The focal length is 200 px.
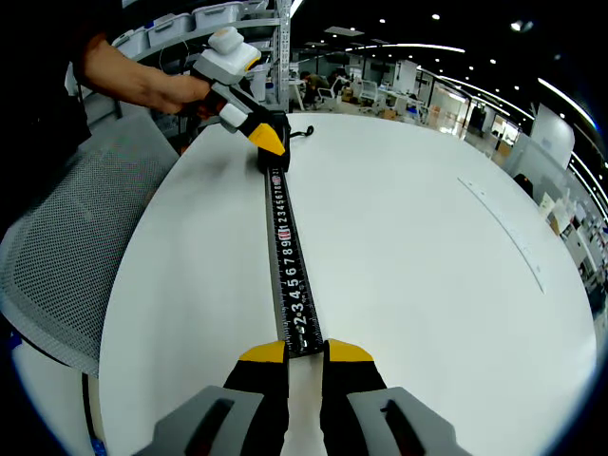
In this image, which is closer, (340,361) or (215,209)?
(340,361)

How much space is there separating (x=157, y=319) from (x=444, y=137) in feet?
3.177

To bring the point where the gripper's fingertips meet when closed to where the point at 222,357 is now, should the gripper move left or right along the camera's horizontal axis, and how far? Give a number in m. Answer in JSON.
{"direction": "left", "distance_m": 0.062}

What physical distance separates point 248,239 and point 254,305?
2.68 inches

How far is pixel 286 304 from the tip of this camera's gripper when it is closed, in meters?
0.027

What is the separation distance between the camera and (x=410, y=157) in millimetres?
357

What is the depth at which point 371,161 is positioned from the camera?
31.7cm

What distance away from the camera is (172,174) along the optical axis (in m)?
0.289

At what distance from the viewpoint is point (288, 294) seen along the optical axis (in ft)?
0.447

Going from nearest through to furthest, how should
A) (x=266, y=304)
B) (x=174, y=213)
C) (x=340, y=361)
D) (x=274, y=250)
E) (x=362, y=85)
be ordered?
(x=340, y=361), (x=266, y=304), (x=274, y=250), (x=174, y=213), (x=362, y=85)

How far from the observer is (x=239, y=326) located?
131mm

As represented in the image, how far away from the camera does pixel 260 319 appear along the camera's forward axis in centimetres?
13.6

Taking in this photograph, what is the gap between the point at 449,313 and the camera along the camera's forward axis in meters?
0.138

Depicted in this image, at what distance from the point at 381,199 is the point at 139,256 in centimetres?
29.8

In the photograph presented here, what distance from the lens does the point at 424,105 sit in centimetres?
331.1

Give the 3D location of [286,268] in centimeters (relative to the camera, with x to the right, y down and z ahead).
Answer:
(-1.5, 2.0, 15.3)

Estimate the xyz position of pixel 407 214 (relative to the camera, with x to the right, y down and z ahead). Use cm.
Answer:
(12.3, -3.5, 22.3)

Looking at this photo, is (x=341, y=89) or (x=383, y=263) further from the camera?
(x=341, y=89)

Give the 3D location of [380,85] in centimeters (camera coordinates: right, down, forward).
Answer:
(186.8, -398.5, 365.6)

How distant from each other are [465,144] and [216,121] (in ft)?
4.260

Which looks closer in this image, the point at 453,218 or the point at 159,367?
the point at 159,367

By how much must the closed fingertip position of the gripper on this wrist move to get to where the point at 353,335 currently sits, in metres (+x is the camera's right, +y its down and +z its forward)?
(0.030, 0.005, 0.005)

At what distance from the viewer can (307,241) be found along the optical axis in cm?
18.7

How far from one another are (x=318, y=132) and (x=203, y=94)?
0.296m

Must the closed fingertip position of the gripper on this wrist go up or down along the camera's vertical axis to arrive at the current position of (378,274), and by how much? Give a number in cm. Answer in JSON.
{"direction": "up", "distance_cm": 3.5}

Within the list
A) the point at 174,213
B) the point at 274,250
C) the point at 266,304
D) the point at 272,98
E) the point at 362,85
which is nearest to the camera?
the point at 266,304

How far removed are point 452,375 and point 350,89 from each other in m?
5.095
